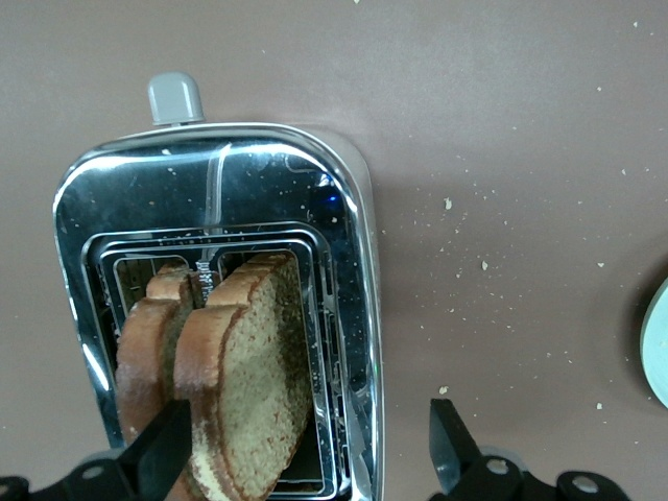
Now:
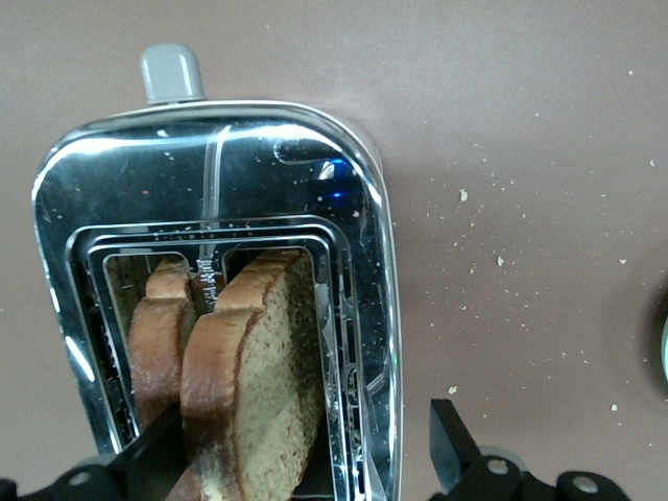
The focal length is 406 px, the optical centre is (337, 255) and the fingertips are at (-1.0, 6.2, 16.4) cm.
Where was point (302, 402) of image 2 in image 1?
[291, 392]
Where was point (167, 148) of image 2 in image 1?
[170, 164]
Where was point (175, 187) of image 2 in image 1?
[178, 198]
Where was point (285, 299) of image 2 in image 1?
[271, 297]
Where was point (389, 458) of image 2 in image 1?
[372, 443]
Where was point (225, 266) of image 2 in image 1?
[221, 268]
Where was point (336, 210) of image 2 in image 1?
[317, 217]
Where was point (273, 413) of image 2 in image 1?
[260, 399]
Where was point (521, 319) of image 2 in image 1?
[506, 321]
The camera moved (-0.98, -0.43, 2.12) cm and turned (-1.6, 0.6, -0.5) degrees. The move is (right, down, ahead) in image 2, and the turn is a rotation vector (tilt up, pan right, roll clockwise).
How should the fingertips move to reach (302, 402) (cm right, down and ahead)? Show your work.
In image 1: (291, 392)
Lens distortion: small
Without the rotation = (291, 392) rotated by (1.6, -0.6, 0.5) degrees = (286, 379)
Parallax in y = 379 - 402 = -23 px
Pixels from centre = 379 - 255 = 124 px
Depth = (focal length × move down - pixels from centre × move ahead) / parallax = (406 × (-0.43) - 124 × 2.12) / (-23) = (-174.58 - 262.88) / (-23) = -437.46 / (-23) = 19.0 cm
Right of the camera = (x - centre x) × depth / focal length = (302 - 337) × 19.0 / 406 = -1.6 cm
Down from the camera = (y - centre y) × depth / focal length = (402 - 255) × 19.0 / 406 = 6.9 cm
From the fingertips = (right, down, depth) - fingertips = (-1.6, 6.9, 19.0) - (-1.0, 6.2, 16.4) = (-0.6, 0.7, 2.6) cm
Is that point where the fingertips would close? no
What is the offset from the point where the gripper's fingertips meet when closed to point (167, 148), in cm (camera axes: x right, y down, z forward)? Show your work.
In image 1: (170, 164)
Lens distortion: small
Without the rotation = (170, 164) rotated by (1.6, -0.6, 0.5) degrees = (165, 150)
Parallax in x = 165 - 167 = -2 px, too small to triangulate
Depth ≈ 14.7 cm
Right of the camera = (x - centre x) × depth / focal length = (167 - 337) × 14.7 / 406 = -6.2 cm
Down from the camera = (y - centre y) × depth / focal length = (148 - 255) × 14.7 / 406 = -3.9 cm
From the fingertips = (right, down, depth) - fingertips = (-6.2, -3.9, 14.7) - (-1.0, 6.2, 16.4) = (-5.2, -10.1, -1.7) cm
Is that point where the fingertips would close? no
